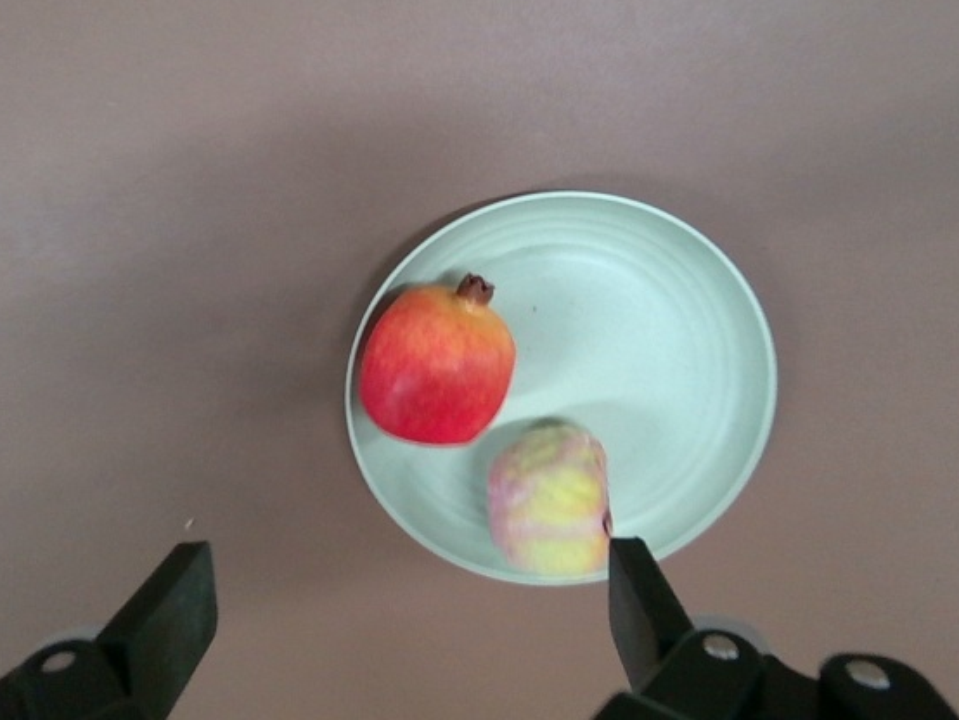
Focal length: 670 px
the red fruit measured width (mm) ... 70
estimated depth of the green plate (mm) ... 361
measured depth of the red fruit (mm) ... 298
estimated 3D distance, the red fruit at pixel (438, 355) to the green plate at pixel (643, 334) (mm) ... 125
